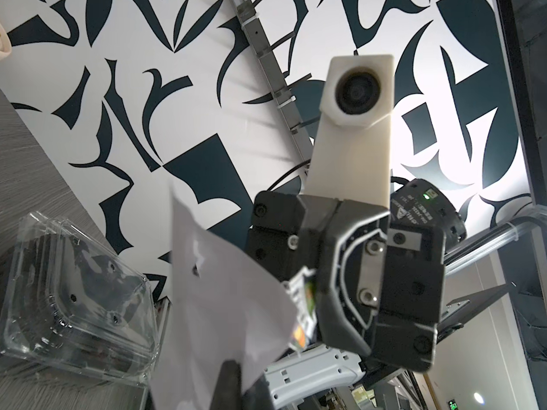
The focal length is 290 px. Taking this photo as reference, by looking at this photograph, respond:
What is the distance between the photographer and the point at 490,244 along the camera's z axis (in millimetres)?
813

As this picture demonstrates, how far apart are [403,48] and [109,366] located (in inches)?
29.83

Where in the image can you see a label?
(302,309)

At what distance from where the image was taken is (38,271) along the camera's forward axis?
25.4 centimetres

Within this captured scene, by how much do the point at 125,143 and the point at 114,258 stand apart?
0.952 ft

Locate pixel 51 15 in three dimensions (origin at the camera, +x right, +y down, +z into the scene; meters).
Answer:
(-0.414, -0.329, 0.498)

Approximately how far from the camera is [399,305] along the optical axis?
152 millimetres

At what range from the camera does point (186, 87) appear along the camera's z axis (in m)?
0.58

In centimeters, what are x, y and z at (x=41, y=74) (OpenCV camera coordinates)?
(-44.9, -23.6, 51.3)

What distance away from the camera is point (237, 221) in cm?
67.1

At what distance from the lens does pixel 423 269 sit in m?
0.15

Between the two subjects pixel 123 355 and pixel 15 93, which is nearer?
pixel 123 355

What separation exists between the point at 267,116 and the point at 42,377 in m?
0.55

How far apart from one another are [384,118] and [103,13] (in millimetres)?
600

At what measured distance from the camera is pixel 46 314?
236mm

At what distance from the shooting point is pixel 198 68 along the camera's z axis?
580 mm

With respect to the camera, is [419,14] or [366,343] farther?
[419,14]

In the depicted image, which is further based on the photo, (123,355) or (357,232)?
(123,355)
